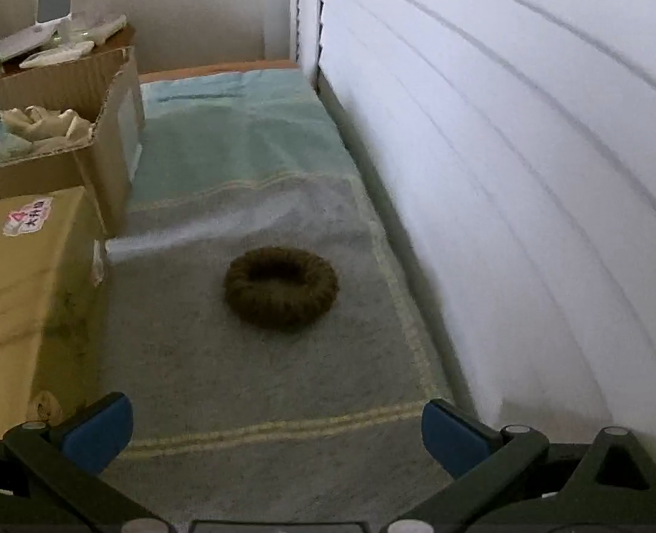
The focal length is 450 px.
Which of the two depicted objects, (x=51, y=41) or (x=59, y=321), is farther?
(x=51, y=41)

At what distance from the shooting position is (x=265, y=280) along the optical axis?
0.658 ft

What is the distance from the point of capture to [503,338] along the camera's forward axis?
0.167m

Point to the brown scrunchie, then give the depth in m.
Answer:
(281, 287), 0.196 m

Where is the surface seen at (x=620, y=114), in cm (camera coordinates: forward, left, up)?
(9.5, -7.7, 4.1)

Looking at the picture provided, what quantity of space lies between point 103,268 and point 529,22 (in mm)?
210

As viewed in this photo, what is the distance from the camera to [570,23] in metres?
0.105

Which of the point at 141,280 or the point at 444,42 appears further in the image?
the point at 141,280

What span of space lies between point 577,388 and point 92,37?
2.774 feet

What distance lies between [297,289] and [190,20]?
0.871m

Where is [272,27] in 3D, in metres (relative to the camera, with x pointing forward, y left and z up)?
(0.866, 0.105, 0.514)

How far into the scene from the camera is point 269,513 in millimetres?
141

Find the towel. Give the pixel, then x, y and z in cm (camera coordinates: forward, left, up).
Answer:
[234,365], at (18.1, 3.8, -4.1)

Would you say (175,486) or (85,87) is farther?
(85,87)

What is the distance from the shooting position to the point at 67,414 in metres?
0.130

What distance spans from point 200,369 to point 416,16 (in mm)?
205

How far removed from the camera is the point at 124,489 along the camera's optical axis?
0.138m

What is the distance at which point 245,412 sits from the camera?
16.8cm

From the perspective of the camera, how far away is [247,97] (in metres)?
0.362
